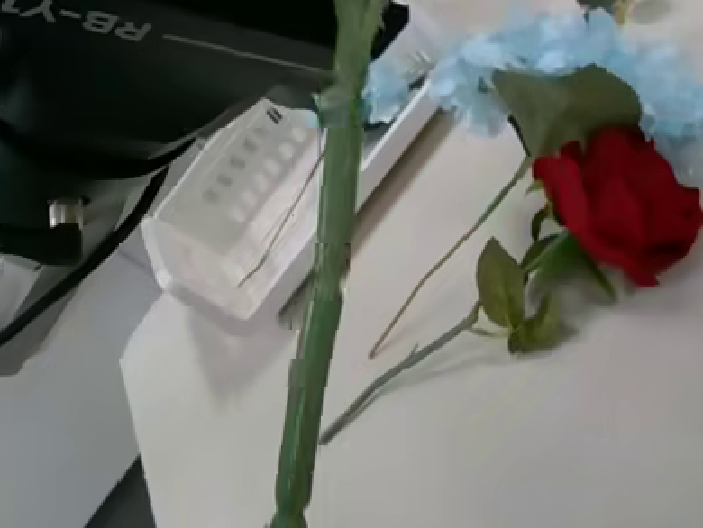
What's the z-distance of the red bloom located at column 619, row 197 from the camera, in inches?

13.9 inches

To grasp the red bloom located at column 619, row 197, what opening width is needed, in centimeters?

5.7 centimeters

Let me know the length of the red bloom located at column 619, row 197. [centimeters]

8.4 centimeters

